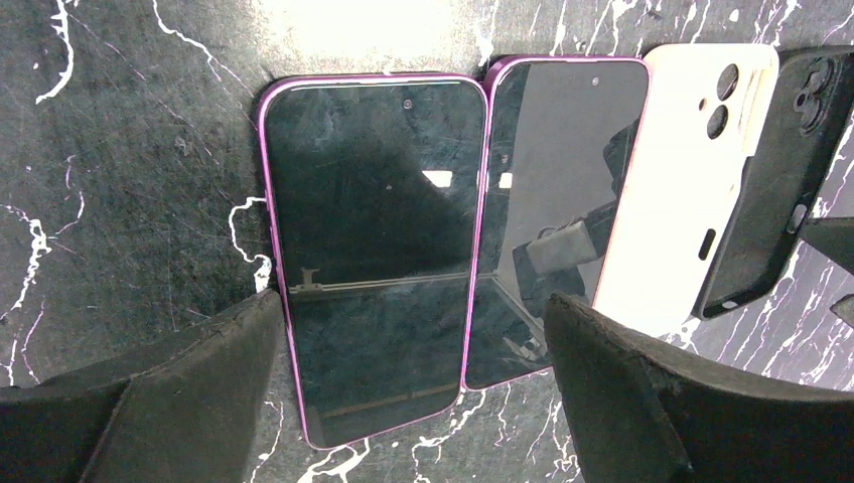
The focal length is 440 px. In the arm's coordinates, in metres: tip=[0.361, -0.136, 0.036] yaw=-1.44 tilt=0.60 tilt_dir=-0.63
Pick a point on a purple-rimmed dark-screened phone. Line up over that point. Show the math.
Purple-rimmed dark-screened phone: at (375, 138)
Going straight down, the gripper lands at: (399, 282)
Offset right in the picture ≈ -0.007 m
Offset up in the picture ≈ 0.052 m
Picture right, in the arm's axes = (cos(yaw), sin(yaw)) = (cos(-1.44), sin(-1.44)) = (0.130, -0.991)
Picture up, in the arm's axes = (-sin(yaw), cos(yaw)) = (0.991, 0.130)
Move = offset right × picture right + offset up × picture up = -0.007 × (0.130, -0.991) + 0.052 × (0.991, 0.130) = (0.051, 0.014) m
Goal = tip + move = (0.361, -0.136) + (0.051, 0.014) = (0.412, -0.122) m
Length of the move = √(0.051² + 0.014²) = 0.053 m
Lined up before the move (within 0.02 m)? 0.053 ≥ 0.02, so no
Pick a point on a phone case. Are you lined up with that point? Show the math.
Phone case: at (787, 168)
Going straight down, the gripper lands at: (399, 282)
Offset right in the picture ≈ 0.245 m
Offset up in the picture ≈ 0.012 m
Picture right, in the arm's axes = (cos(yaw), sin(yaw)) = (cos(-1.44), sin(-1.44)) = (0.130, -0.991)
Picture up, in the arm's axes = (-sin(yaw), cos(yaw)) = (0.991, 0.130)
Move = offset right × picture right + offset up × picture up = 0.245 × (0.130, -0.991) + 0.012 × (0.991, 0.130) = (0.044, -0.241) m
Goal = tip + move = (0.361, -0.136) + (0.044, -0.241) = (0.405, -0.377) m
Length of the move = √(0.044² + (-0.241)²) = 0.245 m
Lined up (within 0.02 m)? 0.245 ≥ 0.02, so no
